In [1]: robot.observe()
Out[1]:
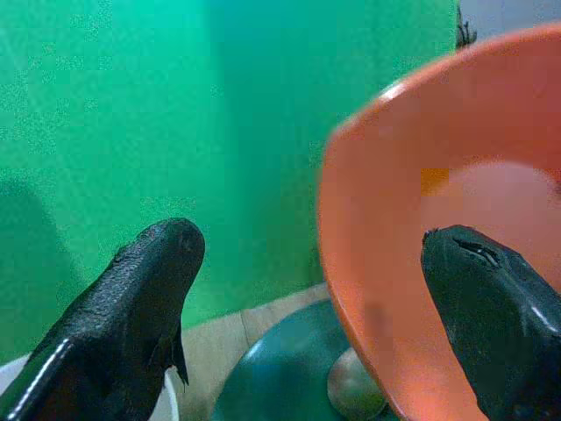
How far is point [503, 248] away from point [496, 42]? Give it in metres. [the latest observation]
0.169m.
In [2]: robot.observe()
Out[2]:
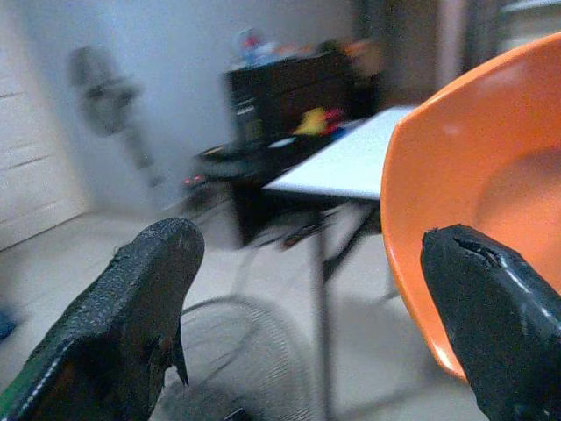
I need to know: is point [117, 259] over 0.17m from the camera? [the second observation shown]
Nope.
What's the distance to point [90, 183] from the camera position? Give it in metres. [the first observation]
0.272m.
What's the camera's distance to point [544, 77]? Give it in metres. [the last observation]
0.161m.
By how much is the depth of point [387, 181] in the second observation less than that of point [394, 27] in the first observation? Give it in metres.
0.132m.
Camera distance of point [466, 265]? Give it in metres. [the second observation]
0.078m.
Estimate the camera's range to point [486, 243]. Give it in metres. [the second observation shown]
0.078m.
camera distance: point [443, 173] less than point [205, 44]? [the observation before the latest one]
Yep.
